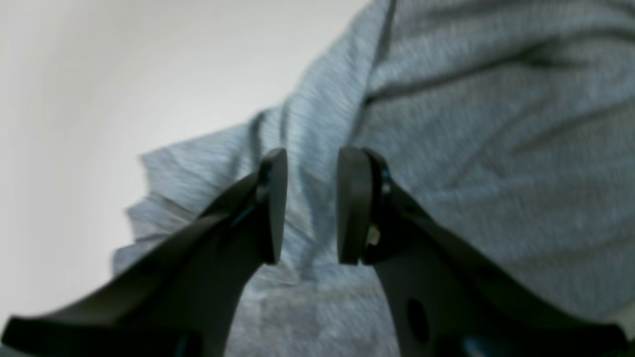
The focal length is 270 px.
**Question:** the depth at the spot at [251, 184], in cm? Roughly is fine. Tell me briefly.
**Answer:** The camera sees the spot at [251, 184] at a depth of 10 centimeters.

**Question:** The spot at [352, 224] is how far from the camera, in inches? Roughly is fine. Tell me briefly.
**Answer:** The spot at [352, 224] lies at roughly 4 inches from the camera.

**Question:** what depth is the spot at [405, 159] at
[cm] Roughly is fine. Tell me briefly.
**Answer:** Seen from the camera, the spot at [405, 159] lies at a depth of 19 centimeters.

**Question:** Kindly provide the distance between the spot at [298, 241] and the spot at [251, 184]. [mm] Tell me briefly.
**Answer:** The straight-line distance between the spot at [298, 241] and the spot at [251, 184] is 100 millimeters.

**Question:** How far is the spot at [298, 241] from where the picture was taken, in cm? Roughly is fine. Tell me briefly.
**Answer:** Seen from the camera, the spot at [298, 241] lies at a depth of 19 centimeters.

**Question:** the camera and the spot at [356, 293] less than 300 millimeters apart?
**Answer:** yes

